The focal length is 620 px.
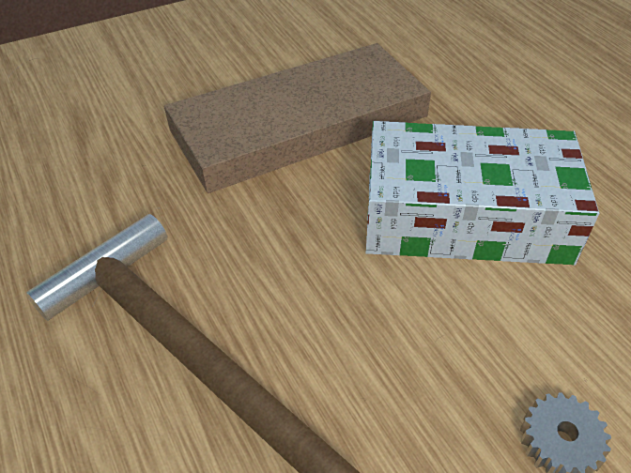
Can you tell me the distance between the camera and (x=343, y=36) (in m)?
0.76

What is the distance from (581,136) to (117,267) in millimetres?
462

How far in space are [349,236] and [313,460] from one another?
20.9 cm

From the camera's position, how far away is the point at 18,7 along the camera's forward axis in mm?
2403

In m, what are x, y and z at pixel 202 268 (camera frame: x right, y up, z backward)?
(-0.093, -0.027, -0.517)

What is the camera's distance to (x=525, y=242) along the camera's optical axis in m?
0.49

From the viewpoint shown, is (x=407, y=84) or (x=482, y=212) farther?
(x=407, y=84)

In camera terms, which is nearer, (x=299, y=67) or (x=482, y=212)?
(x=482, y=212)

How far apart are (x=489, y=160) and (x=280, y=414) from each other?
26.3 centimetres

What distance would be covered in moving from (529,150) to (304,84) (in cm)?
24.0

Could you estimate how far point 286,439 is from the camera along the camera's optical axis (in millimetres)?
392

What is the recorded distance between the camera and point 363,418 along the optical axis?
426 millimetres

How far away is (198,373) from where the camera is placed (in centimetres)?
43.1

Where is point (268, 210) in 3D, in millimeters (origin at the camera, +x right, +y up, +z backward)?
(-42, 23, -560)

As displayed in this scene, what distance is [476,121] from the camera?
2.104 ft

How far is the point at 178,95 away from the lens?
0.68m

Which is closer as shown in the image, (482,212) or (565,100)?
(482,212)
